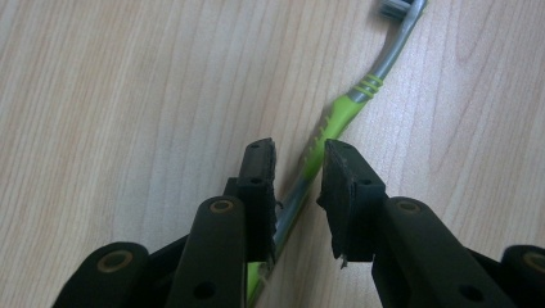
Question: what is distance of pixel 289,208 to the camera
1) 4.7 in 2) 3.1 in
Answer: 1)

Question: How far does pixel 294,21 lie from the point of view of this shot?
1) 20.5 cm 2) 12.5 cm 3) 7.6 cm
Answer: 2)

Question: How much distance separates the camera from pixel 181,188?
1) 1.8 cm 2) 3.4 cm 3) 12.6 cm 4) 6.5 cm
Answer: 3)

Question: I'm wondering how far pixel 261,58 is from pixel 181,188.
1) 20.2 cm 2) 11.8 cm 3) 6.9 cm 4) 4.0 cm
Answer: 3)

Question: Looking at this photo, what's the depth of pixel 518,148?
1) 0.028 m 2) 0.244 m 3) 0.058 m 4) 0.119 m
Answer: 4)

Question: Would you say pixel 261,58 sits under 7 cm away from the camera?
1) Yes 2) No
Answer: 2)

